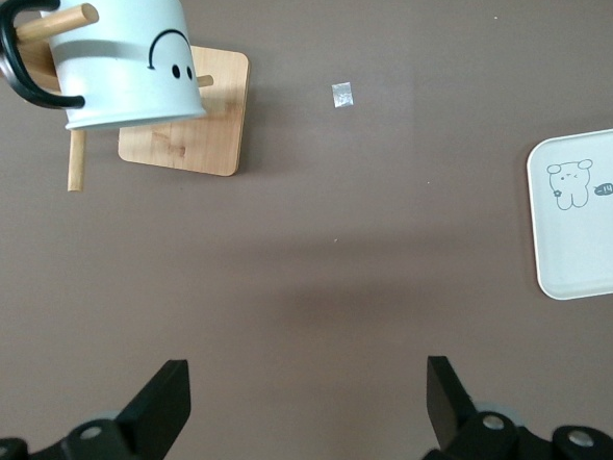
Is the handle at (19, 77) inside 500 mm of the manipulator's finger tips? yes
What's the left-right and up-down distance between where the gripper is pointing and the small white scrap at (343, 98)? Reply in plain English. Move the gripper 19 mm right and 181 mm up.
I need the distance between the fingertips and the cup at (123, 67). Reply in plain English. 207 mm.
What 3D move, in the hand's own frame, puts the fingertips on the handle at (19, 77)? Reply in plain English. In the gripper's frame, the offset from the fingertips to the handle at (19, 77) is 155 mm left, 129 mm up and 56 mm forward.
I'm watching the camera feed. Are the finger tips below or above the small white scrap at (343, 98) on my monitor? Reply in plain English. In the shot, the finger tips are below the small white scrap at (343, 98).
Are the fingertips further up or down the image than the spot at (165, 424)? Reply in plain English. The fingertips are further up in the image.
